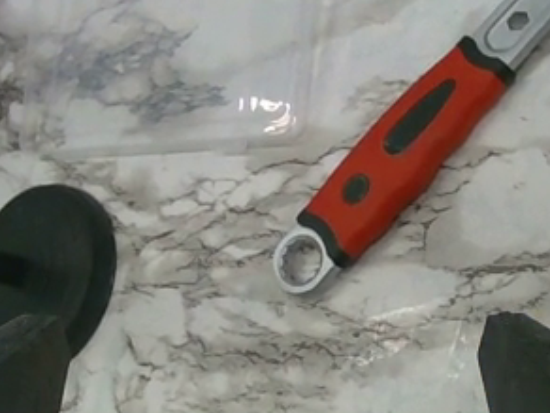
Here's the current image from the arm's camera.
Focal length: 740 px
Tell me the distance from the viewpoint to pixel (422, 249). It's roughly 310 mm from the lens.
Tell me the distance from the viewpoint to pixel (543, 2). It's roughly 300 mm from the lens.
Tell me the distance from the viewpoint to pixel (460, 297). It's roughly 295 mm from the lens.
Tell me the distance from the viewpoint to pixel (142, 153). It's roughly 419 mm from the lens.
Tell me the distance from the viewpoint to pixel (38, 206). It's roughly 429 mm from the lens.
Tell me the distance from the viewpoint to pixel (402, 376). It's roughly 299 mm from the lens.
